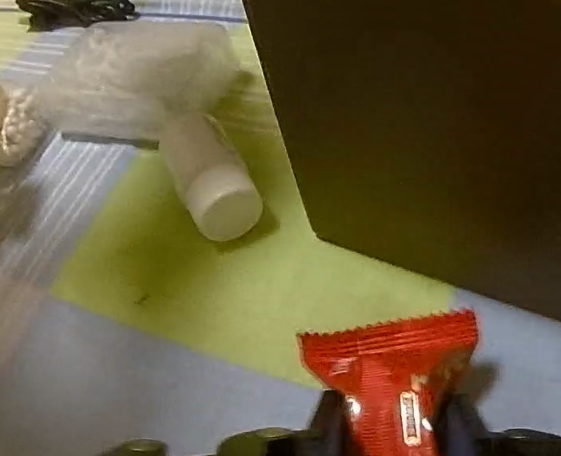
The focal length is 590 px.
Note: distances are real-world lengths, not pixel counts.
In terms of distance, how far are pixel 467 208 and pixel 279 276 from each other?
3.06 inches

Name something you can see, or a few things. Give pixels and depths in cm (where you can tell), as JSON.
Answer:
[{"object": "red snack packet", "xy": [396, 431], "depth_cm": 12.1}, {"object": "brown open box", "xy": [556, 160], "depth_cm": 12.0}, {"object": "clear plastic bag", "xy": [141, 72]}, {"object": "white bottle", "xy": [216, 184], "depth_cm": 20.5}, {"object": "black cable", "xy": [77, 4]}]

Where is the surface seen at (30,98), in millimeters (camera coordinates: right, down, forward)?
(-125, -63, 272)

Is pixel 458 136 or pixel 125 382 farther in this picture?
pixel 125 382

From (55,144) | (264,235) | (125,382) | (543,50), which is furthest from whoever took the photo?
(55,144)

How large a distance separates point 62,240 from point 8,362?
55 millimetres

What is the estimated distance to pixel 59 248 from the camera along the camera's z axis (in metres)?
0.24

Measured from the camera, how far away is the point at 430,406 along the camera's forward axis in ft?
0.40

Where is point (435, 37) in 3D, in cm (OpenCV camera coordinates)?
(3.0, -3.9, 11.2)

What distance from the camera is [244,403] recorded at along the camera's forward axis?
182mm

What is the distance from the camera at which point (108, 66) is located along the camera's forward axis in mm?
266

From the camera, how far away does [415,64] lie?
122 mm

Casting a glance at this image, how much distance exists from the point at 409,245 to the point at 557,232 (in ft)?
0.17

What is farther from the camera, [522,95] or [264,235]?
[264,235]

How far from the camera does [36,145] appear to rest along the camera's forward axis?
0.28m

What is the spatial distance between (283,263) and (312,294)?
0.02m

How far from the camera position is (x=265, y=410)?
17.9 cm

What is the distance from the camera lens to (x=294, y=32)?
0.13 metres
